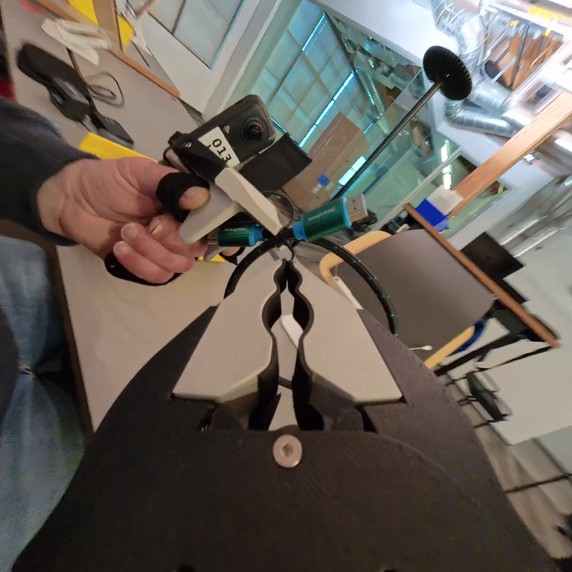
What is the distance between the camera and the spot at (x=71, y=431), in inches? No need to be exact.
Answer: 11 inches, roughly.
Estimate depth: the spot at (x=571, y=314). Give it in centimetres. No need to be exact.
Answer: Looks like 329 centimetres.
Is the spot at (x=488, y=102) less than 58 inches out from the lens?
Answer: No.
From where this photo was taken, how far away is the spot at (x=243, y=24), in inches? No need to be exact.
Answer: The camera is 160 inches from the spot at (x=243, y=24).
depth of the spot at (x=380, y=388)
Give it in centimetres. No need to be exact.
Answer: That's 7 centimetres.
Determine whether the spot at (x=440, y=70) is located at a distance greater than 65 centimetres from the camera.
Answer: Yes.
